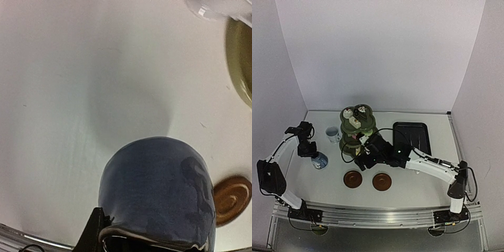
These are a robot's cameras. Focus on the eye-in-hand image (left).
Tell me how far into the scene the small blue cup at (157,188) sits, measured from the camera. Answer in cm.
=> ~8.7 centimeters
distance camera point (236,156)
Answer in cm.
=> ~23.8 centimeters
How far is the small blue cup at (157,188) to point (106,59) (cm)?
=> ~15.1 centimeters
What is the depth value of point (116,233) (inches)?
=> ~2.5 inches
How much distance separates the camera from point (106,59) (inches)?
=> ~7.4 inches
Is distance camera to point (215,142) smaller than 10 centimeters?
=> No
